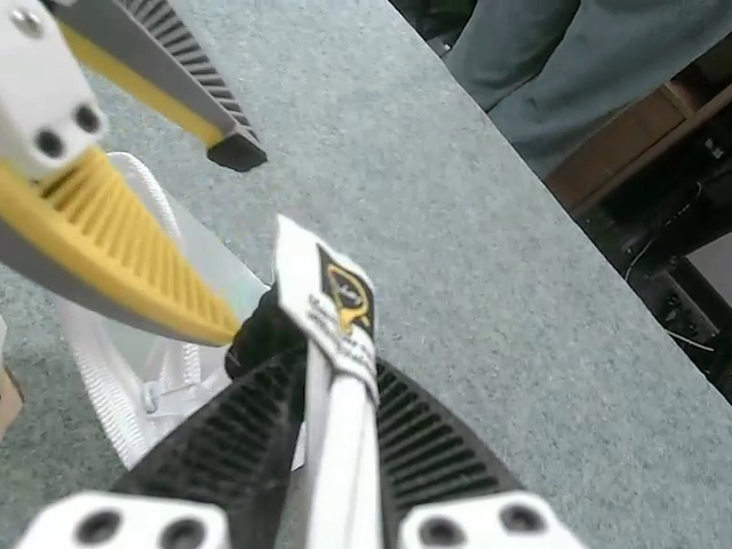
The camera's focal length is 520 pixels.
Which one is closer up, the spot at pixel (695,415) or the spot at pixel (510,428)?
spot at pixel (510,428)
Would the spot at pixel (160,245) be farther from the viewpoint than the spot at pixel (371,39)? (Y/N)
N
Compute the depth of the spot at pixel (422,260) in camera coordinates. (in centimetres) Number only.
43.3
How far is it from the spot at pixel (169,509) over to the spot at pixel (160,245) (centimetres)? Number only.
6.7
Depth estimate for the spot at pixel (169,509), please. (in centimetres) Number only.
7.3
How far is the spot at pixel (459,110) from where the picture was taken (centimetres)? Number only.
53.2
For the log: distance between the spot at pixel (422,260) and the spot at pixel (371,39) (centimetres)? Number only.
25.2
